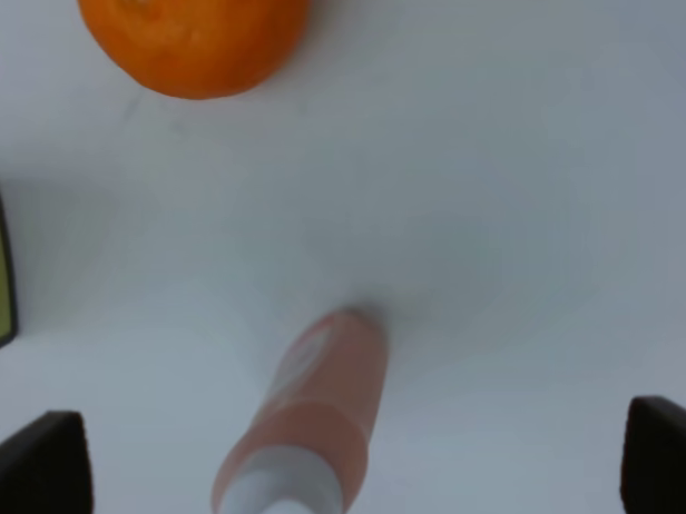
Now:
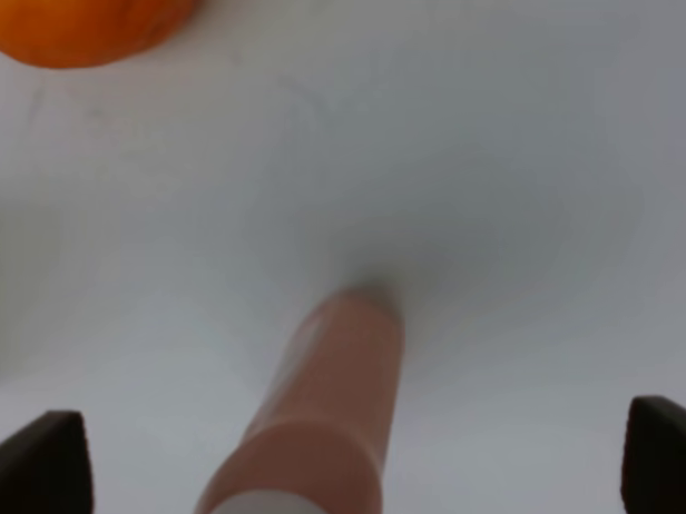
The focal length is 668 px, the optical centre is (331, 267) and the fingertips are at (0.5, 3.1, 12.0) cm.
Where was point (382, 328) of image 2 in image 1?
[371, 341]
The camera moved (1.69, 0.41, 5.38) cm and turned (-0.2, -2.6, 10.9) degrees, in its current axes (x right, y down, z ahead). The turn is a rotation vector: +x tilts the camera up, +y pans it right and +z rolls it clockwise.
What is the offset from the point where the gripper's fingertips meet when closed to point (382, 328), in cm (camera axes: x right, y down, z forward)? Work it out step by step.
Match in image 1: (371, 341)
Lens distortion: small
With the camera's turn undone = (371, 341) rotated by (0.2, 2.6, -10.9) degrees = (414, 327)
Parallax in x = 414 − 382 = 32 px
Pixels from centre = 414 − 331 = 83 px
Depth = (focal length × move right − pixels from centre × move ahead) / parallax = (668 × 1.69 − 83 × 5.38) / 32 = (1128.92 − 446.54) / 32 = 682.38 / 32 = 21.3 cm
Right of the camera = (x − centre x) × depth / focal length = (382 − 331) × 21.3 / 668 = 1.6 cm
Down from the camera = (y − centre y) × depth / focal length = (328 − 267) × 21.3 / 668 = 1.9 cm
Offset = (right, down, depth) − fingertips = (1.6, 1.9, 21.3) − (0.5, 3.1, 12.0) = (1.1, -1.2, 9.3) cm
Would the fingertips close on that exact spot? no
